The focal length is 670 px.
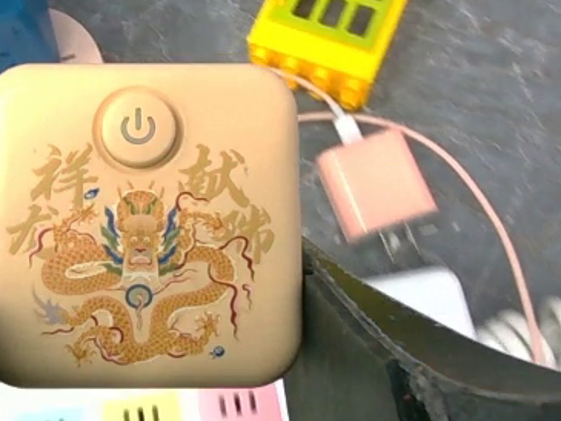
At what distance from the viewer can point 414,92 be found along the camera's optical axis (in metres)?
0.361

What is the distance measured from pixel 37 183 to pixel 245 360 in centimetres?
4.5

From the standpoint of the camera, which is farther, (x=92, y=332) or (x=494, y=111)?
(x=494, y=111)

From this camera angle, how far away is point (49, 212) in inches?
4.19

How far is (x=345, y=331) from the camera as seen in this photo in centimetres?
9.9

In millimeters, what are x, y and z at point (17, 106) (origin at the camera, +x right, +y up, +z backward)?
(-45, 18, -107)

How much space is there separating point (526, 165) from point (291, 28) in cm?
13.2

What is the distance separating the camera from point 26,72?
0.109 m

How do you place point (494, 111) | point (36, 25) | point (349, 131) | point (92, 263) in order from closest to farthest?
point (92, 263)
point (36, 25)
point (349, 131)
point (494, 111)

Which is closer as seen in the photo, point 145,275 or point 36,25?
point 145,275

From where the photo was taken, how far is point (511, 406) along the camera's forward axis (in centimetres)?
5.7

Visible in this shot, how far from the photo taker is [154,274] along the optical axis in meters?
0.109

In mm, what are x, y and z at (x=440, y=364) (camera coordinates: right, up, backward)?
(18, -17, -82)

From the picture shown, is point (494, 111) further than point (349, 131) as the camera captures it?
Yes

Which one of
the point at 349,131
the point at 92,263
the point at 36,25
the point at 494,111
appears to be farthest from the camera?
the point at 494,111

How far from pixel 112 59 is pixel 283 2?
0.101 meters

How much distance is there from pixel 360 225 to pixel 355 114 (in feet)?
0.208

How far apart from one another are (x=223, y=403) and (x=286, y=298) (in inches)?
7.37

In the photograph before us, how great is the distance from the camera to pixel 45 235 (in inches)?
4.18

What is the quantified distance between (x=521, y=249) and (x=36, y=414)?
236 mm

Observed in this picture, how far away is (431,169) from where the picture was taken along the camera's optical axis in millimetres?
350

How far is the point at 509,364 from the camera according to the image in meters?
0.083

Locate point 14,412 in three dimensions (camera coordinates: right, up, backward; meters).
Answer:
(-0.117, -0.090, -0.282)
